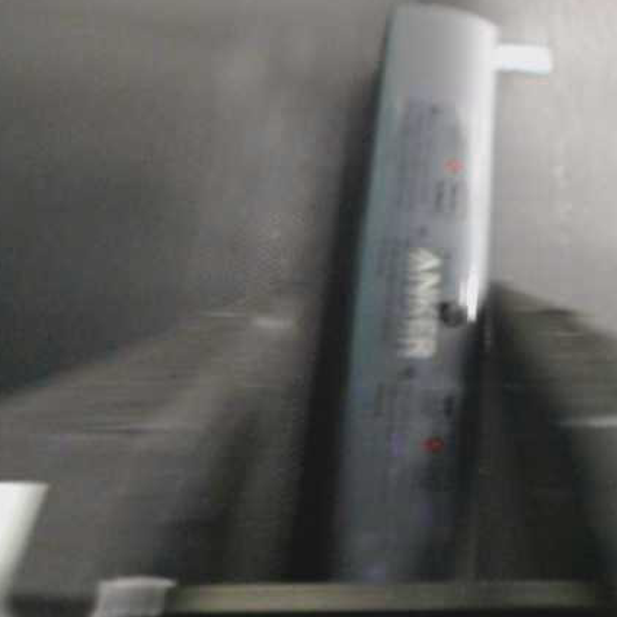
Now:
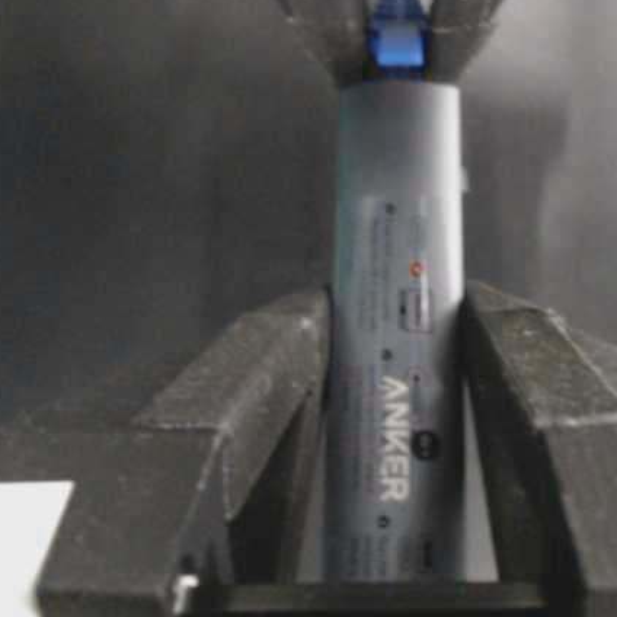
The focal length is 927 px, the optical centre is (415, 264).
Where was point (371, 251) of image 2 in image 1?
moved
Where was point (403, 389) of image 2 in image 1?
moved
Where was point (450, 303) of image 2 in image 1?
moved
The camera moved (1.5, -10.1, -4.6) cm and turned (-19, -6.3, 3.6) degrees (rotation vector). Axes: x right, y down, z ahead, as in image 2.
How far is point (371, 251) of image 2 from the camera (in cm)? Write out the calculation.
Match in image 1: it moved, so can't triangulate
Estimated depth ≈ 14.6 cm
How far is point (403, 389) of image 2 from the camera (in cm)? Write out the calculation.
Match in image 1: it moved, so can't triangulate
Estimated depth ≈ 14.0 cm
